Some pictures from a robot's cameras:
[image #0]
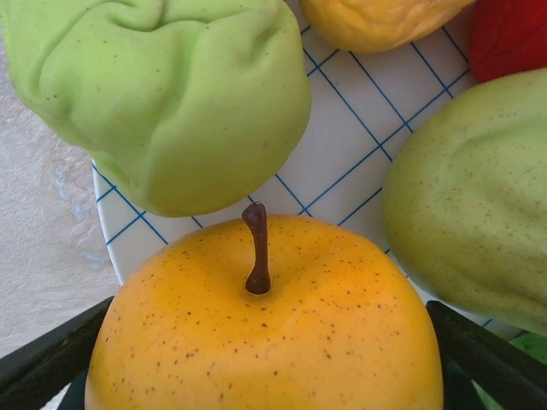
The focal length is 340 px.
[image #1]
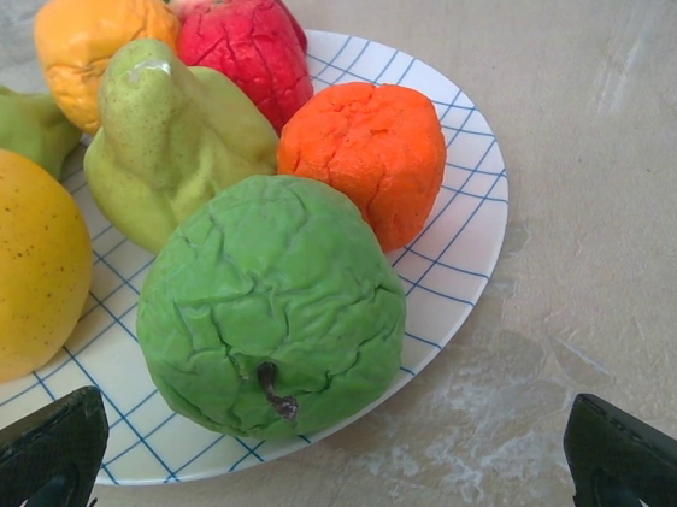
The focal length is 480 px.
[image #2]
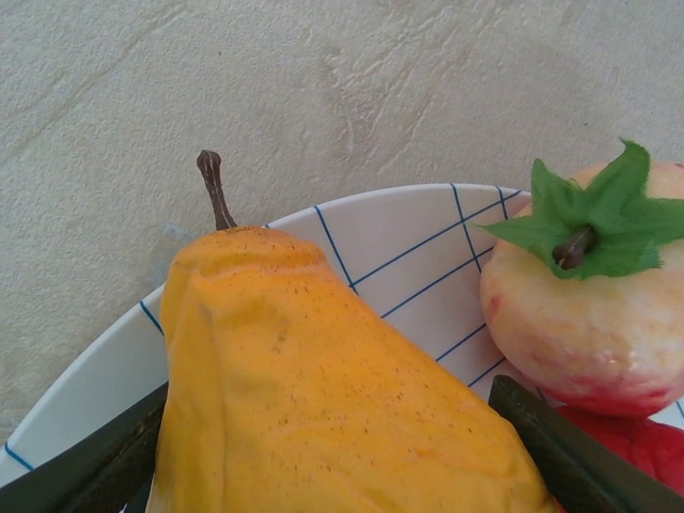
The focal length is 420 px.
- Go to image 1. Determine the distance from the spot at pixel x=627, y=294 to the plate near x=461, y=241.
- Approx. 60 millimeters
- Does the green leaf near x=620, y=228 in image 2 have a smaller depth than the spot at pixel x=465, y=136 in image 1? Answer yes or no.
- Yes
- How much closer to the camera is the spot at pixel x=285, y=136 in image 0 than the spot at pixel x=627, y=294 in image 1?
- 97 millimeters
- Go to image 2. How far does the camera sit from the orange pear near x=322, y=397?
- Approx. 63 millimeters
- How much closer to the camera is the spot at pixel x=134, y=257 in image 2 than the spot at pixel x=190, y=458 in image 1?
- 37 millimeters
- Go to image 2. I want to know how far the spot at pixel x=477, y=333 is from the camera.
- Approx. 122 millimeters
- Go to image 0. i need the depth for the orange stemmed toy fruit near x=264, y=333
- Approx. 58 millimeters
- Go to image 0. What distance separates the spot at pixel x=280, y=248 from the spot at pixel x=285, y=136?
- Approx. 26 millimeters
